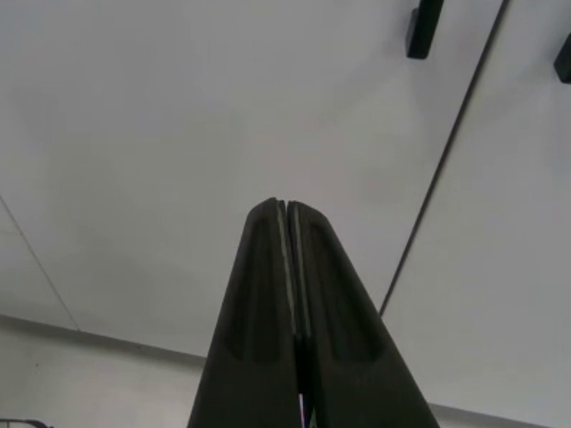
Q1. Please report the distance between the lens and the spot at pixel (100, 228). In mm, please.
A1. 441 mm

Q2. At what distance from the camera does the spot at pixel (568, 389) appear? In mm, please.
A2. 525 mm

Q3. Camera-to-spot at pixel (61, 415) range? In mm, please.
A3. 632 mm

